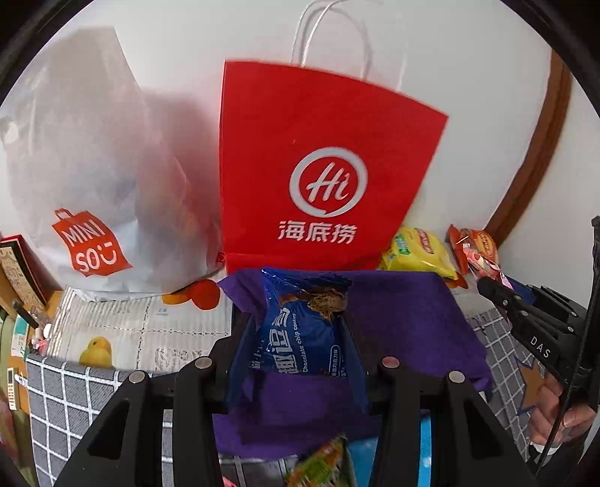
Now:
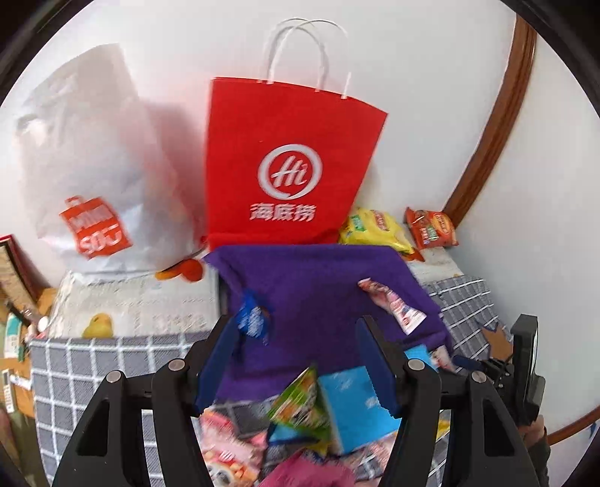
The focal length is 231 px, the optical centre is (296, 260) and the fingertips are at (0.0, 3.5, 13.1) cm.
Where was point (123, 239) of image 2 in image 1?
[120, 259]
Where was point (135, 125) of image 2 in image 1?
[131, 123]
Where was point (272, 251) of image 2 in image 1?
[301, 277]
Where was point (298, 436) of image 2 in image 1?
out of view
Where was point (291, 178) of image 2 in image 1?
[329, 191]
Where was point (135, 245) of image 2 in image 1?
[133, 267]
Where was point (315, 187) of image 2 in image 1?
[358, 203]
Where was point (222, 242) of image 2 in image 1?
[240, 264]
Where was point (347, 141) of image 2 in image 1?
[398, 147]
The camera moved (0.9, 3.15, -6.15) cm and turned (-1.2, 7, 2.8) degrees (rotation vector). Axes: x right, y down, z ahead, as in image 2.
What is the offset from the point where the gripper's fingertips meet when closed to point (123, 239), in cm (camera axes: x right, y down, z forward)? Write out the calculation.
Same point in image 1: (120, 259)
Lens distortion: noticeable, but triangulation still works here
Without the rotation = (120, 259) rotated by (1.2, -7, -2.8) degrees = (71, 264)
Disparity in x = 71 − 123 = -52 px
Pixels from centre = 71 − 296 = -225 px
Depth = (focal length × move right − pixels from centre × move ahead) / disparity = (231 × 0.9 − (-225) × (-6.15)) / (-52) = (207.9 − 1383.75) / (-52) = -1175.85 / (-52) = 22.6 cm
Right of the camera ≈ -21.3 cm
Down from the camera ≈ -2.6 cm
Offset = (right, down, depth) − fingertips = (-21.3, -2.6, 22.6) − (0.0, 3.5, 13.1) = (-21.3, -6.1, 9.5) cm
Would the fingertips close on that exact spot? no
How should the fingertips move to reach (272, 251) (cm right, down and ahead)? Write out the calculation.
Same point in image 1: (301, 277)
Lens distortion: small
Without the rotation = (301, 277) rotated by (1.2, -7, -2.8) degrees = (273, 273)
Disparity in y = 273 − 251 = 22 px
Pixels from centre = 273 − 260 = 13 px
Depth = (focal length × move down − pixels from centre × move ahead) / disparity = (231 × 3.15 − 13 × (-6.15)) / 22 = (727.65 − (-79.95)) / 22 = 807.6 / 22 = 36.7 cm
Right of the camera = (x − centre x) × depth / focal length = (272 − 296) × 36.7 / 231 = -3.8 cm
Down from the camera = (y − centre y) × depth / focal length = (251 − 260) × 36.7 / 231 = -1.4 cm
Offset = (right, down, depth) − fingertips = (-3.8, -1.4, 36.7) − (0.0, 3.5, 13.1) = (-3.8, -4.9, 23.6) cm
Would the fingertips close on that exact spot? no
